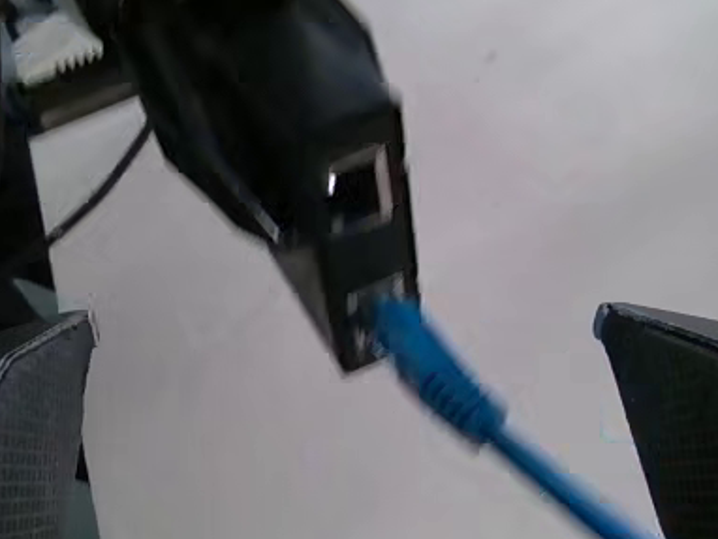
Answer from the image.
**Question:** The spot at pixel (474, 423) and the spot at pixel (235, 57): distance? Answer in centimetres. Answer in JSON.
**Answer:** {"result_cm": 7.4}

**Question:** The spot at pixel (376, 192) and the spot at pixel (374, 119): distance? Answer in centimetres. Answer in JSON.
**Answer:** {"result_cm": 1.2}

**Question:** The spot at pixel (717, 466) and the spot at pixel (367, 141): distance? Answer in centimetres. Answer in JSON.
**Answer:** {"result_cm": 6.6}

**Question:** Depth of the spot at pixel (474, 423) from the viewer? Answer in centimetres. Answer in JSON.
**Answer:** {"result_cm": 12.2}

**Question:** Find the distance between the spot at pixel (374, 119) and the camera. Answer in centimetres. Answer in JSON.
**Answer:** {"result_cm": 11.7}

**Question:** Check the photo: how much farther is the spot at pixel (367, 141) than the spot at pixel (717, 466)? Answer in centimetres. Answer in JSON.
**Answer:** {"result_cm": 3.8}

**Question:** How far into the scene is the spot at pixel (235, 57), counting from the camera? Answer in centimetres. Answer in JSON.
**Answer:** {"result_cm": 12.9}

